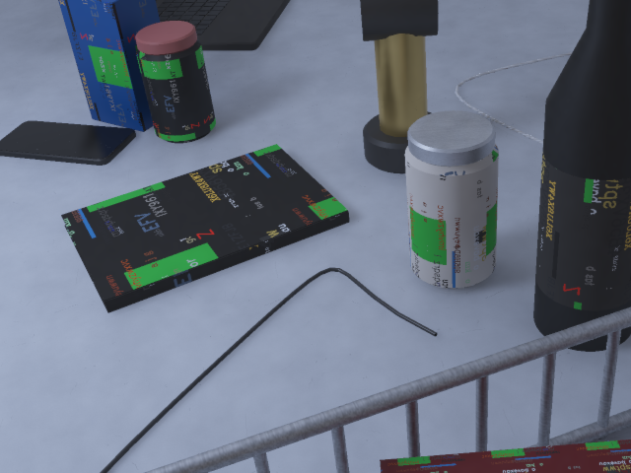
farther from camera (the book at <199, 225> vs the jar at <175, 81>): jar
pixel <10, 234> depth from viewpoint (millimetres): 844
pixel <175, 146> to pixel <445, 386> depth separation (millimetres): 491
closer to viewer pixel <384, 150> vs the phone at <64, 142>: pixel <384, 150>
